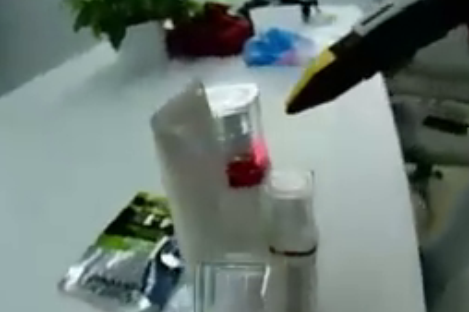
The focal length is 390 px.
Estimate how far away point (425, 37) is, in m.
0.212
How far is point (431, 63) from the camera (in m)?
1.305
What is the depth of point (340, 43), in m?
0.235
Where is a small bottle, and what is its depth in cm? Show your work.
Pixel: (290, 222)
Edge pixels: (270, 253), (316, 253)
Span in the image = 316 - 270 = 46 px
Real span ≈ 2.6 cm
Depth = focal length × real span / span in the image = 390 × 2.6 / 46 = 22.0 cm
